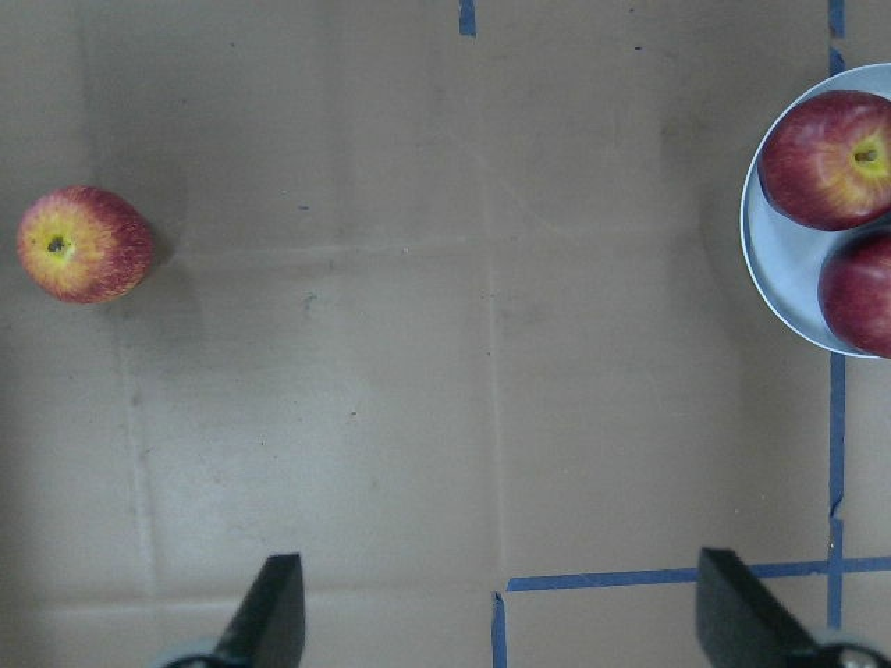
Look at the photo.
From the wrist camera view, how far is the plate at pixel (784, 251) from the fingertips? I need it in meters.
About 0.348 m
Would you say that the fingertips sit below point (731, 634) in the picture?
No
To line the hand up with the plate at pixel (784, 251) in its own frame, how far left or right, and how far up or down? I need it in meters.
0.204 m to the right, 0.082 m up
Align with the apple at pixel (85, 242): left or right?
Left
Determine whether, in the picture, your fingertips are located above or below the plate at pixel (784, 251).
Below
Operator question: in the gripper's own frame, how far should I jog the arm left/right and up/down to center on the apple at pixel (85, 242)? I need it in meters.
0.222 m to the left, 0.086 m up
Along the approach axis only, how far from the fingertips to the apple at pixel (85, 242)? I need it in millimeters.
About 223 mm
